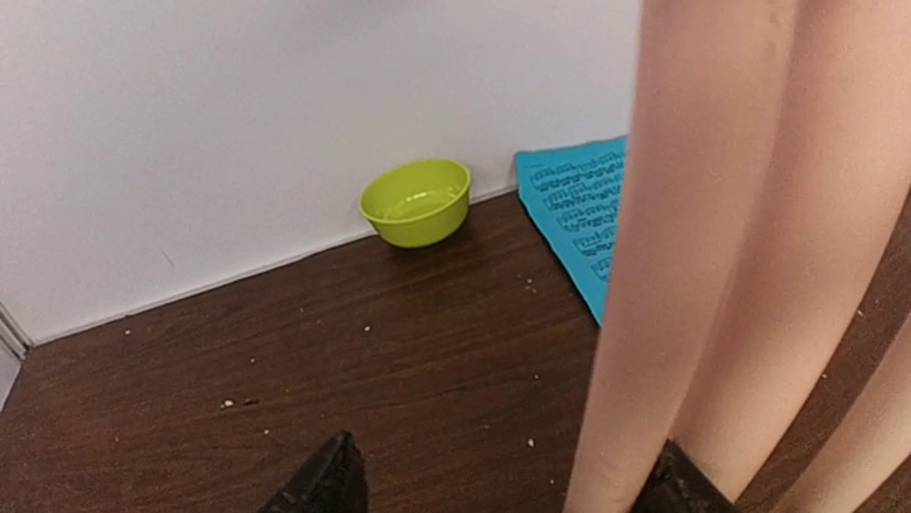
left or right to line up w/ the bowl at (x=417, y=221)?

left

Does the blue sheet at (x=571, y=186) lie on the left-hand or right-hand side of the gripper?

right

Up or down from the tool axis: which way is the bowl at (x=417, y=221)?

down

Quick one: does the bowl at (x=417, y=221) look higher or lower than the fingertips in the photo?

higher

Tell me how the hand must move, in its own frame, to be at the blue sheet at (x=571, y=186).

right 3.0 inches, down 4.7 inches, forward 16.6 inches

